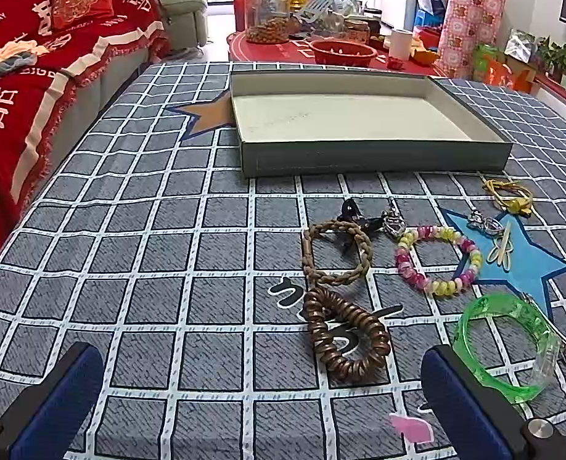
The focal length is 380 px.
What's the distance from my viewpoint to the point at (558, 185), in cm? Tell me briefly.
Around 35.9 cm.

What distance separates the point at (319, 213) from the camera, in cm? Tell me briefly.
About 29.7 cm.

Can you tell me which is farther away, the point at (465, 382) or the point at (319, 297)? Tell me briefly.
My answer is the point at (319, 297).

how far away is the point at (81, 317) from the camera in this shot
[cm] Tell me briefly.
The point at (81, 317) sits about 21.1 cm away.

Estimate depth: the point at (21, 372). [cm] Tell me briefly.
Approximately 17.3 cm.

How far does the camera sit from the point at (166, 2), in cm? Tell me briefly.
Looks like 211.1 cm.

